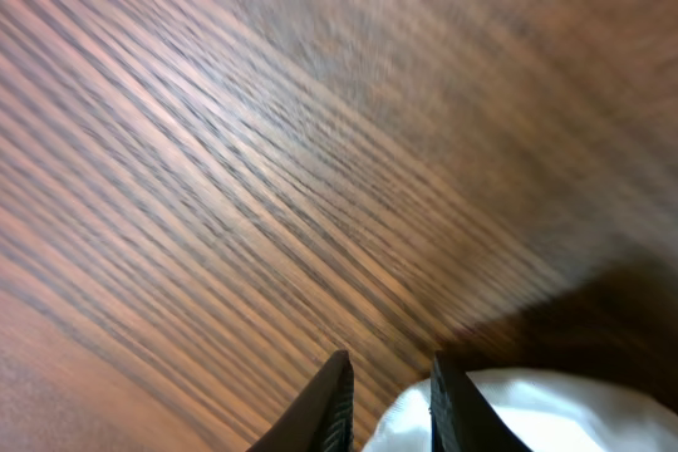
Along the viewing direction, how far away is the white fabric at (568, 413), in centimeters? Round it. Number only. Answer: 9
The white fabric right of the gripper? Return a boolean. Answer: true
